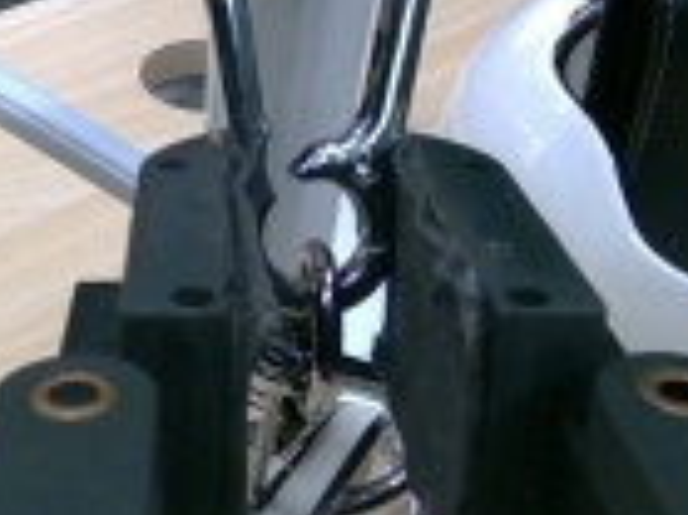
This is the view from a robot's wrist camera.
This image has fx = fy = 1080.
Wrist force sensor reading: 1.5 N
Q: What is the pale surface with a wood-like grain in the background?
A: It looks like a wooden tabletop or a similar wood-grain surface.
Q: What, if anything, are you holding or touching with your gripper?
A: My dark jaws look open around a shiny metal hook, but I can't tell for sure whether they are touching it.
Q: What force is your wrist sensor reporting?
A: 1.5 N
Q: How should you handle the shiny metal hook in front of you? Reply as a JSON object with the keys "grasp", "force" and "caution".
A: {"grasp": "close the jaws evenly on both sides of the metal", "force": "firm but moderate, since smooth metal may slip", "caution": "move slowly, as a ring appears to be linked through it"}
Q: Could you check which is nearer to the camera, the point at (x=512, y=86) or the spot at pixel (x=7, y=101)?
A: The spot at pixel (x=7, y=101).
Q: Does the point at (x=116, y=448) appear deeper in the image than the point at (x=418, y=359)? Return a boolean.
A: False
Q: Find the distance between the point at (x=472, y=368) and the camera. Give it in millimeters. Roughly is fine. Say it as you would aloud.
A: Eighty-two millimetres.
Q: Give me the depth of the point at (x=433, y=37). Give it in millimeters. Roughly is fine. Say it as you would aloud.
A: Four hundred sixty-four millimetres.
